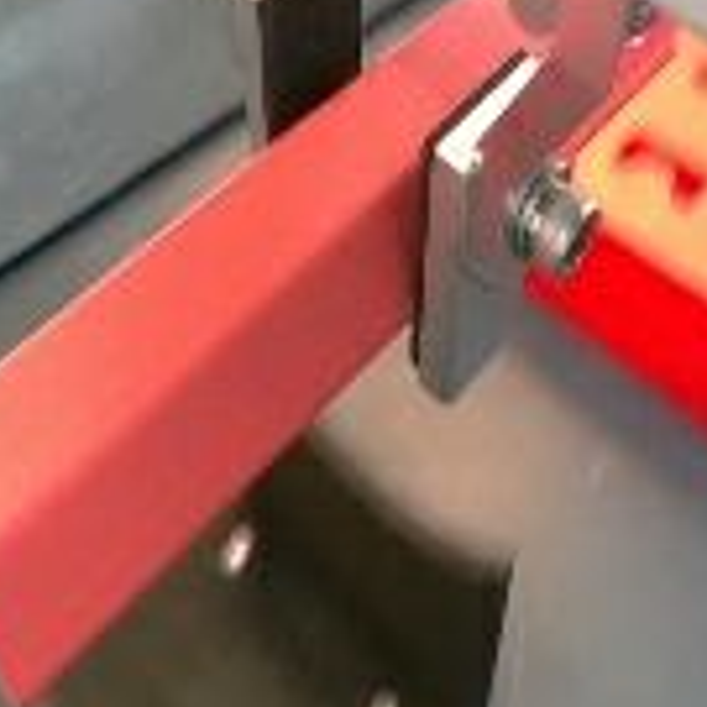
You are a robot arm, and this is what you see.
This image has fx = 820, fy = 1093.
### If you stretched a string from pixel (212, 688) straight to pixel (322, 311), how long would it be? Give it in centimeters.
18.4 centimeters

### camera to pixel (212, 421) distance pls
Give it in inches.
4.7 inches

